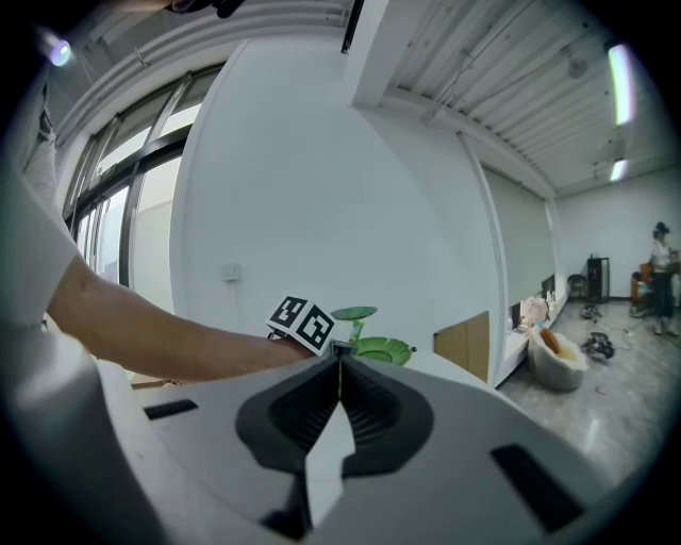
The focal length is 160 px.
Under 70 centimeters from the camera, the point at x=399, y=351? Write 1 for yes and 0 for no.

1

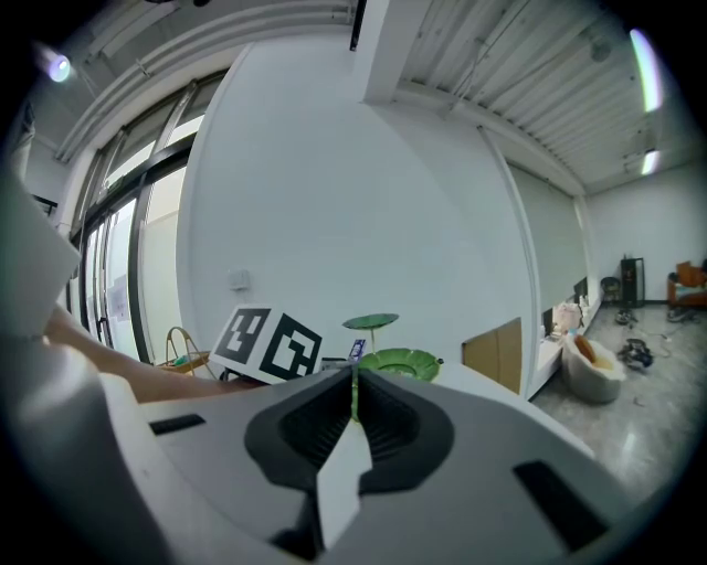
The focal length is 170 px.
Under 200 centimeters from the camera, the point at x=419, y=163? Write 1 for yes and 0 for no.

1

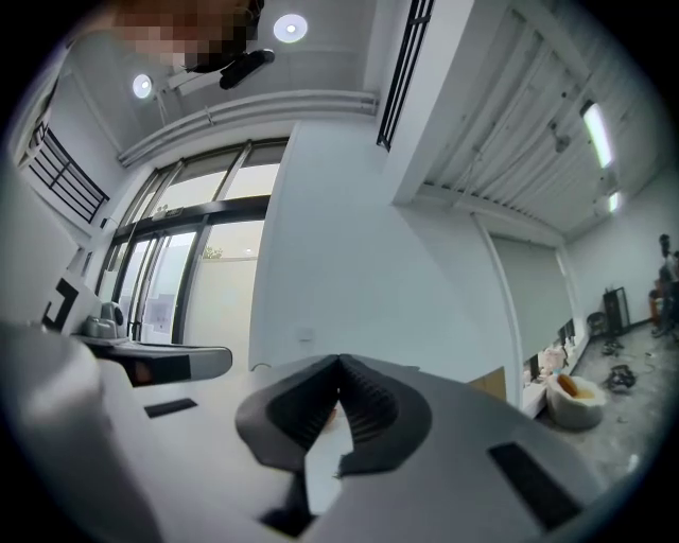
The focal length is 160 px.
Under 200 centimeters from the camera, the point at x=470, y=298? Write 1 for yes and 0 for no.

1

